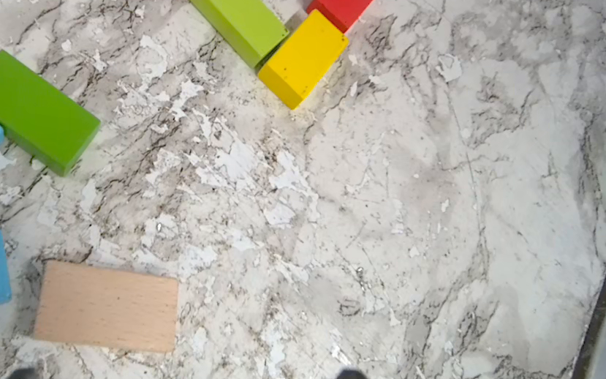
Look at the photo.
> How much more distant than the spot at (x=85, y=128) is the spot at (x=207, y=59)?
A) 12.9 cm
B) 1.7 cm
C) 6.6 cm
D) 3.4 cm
C
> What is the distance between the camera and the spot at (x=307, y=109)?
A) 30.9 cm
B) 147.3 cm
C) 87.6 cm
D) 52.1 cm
A
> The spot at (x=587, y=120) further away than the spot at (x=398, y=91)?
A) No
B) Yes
B
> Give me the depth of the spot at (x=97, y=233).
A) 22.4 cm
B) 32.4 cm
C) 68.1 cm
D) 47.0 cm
A
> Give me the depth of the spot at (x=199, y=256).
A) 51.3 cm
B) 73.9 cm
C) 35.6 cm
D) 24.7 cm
D
